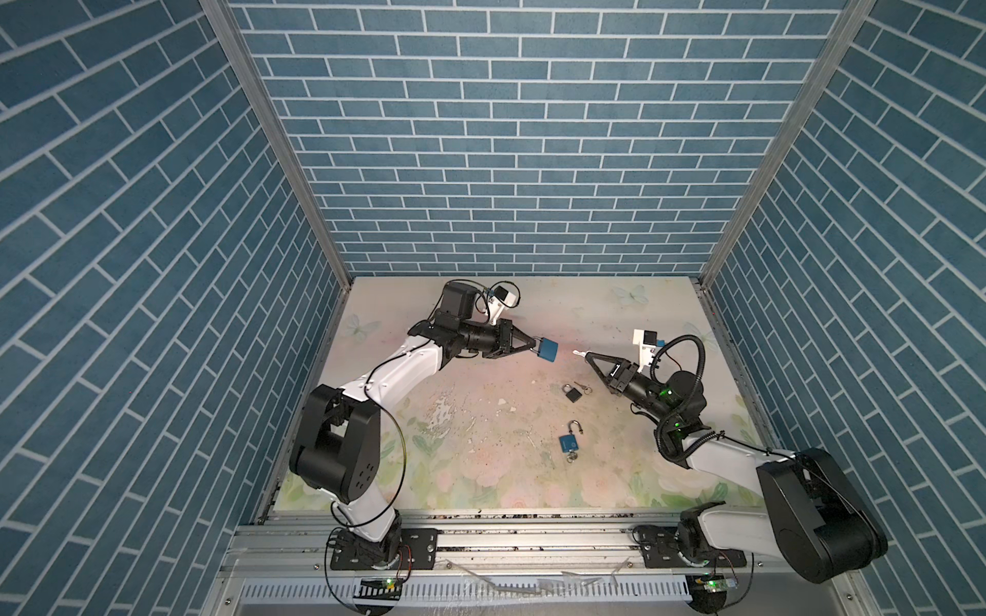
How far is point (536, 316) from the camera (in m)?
1.149
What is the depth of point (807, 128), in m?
0.859
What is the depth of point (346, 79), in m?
0.813
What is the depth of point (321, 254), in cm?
114.0
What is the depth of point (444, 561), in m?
0.740
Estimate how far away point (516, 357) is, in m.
1.056
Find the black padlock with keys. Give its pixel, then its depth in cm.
(573, 393), 97.6 cm
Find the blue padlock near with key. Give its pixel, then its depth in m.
(568, 443), 0.883 m
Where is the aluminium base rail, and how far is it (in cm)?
(490, 563), 74.6 cm
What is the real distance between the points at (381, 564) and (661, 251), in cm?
108.4
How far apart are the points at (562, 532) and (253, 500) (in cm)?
67.5
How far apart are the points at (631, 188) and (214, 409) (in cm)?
107.1
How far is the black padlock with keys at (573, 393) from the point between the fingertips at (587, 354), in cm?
21.5
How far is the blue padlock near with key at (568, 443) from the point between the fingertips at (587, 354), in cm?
23.4
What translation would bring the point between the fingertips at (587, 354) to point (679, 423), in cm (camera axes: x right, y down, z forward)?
14.2, 11.2, -11.7
